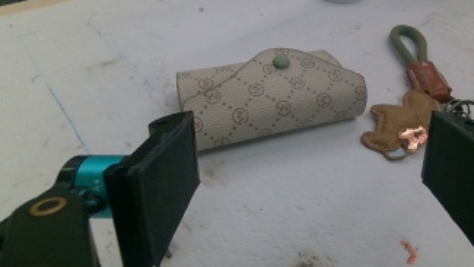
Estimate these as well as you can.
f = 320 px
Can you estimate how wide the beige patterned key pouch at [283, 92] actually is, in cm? 5.1 cm
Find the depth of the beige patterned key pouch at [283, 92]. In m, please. 0.180 m
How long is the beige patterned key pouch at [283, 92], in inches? 4.1 in
